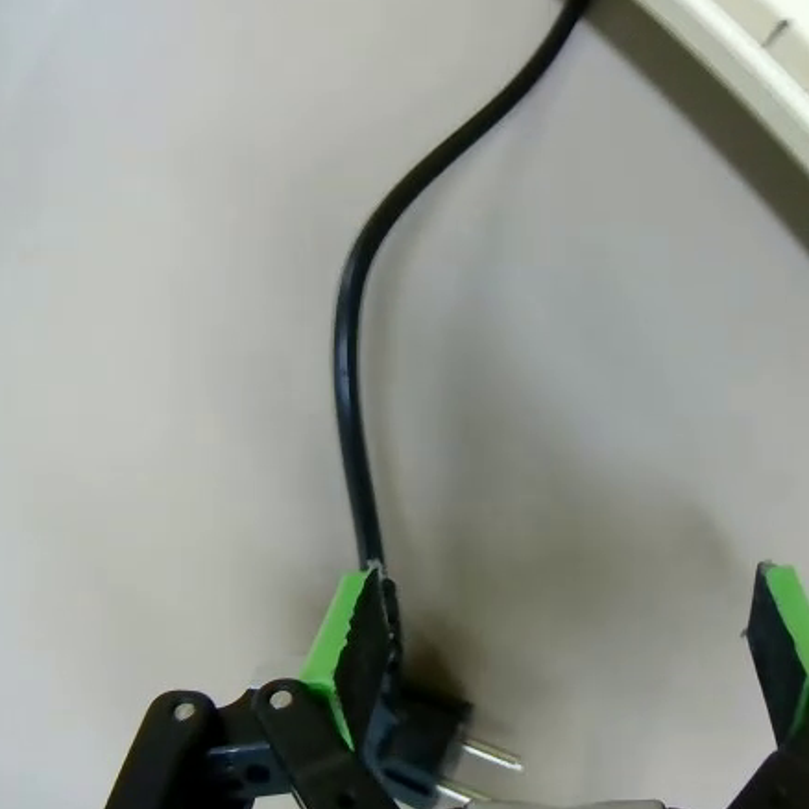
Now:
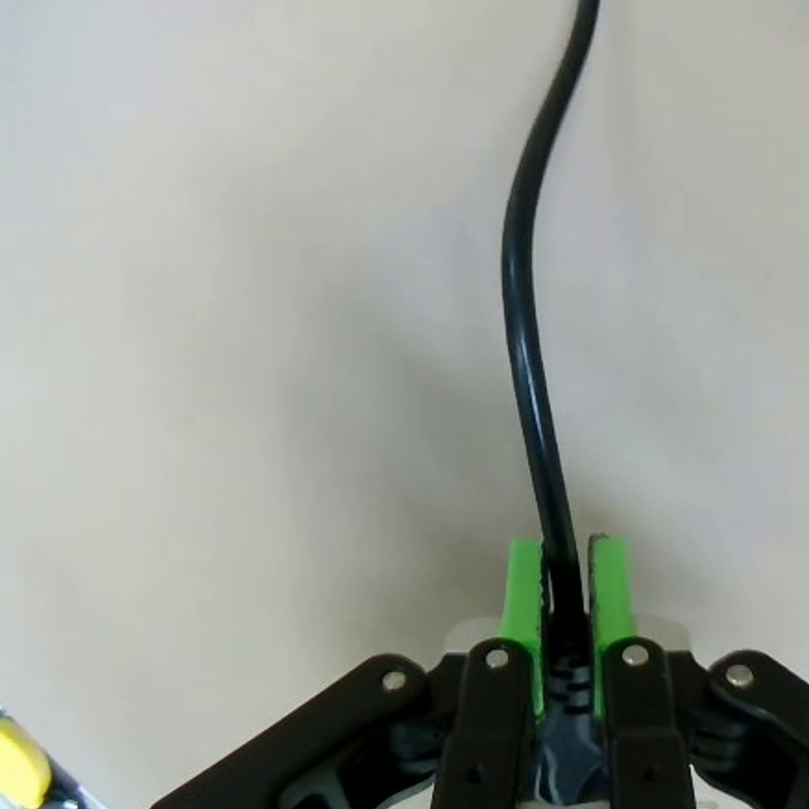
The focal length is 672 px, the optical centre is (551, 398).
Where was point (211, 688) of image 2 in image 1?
out of view
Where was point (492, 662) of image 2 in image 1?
on the gripper
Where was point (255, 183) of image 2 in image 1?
[210, 436]
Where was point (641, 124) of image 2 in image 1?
[594, 419]
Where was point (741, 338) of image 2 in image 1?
[666, 636]
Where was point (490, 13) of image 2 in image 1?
[451, 278]
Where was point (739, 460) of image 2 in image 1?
[649, 740]
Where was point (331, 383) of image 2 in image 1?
[275, 636]
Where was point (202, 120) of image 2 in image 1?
[160, 356]
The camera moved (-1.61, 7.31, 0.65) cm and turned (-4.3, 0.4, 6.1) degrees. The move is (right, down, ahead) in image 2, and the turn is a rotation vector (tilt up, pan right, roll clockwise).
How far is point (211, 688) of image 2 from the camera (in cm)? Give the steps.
In image 1: out of view, so can't triangulate
Estimated depth: about 18.6 cm
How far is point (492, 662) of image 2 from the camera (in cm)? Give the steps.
In image 1: it moves with the camera, so can't triangulate
Estimated depth: about 9.9 cm
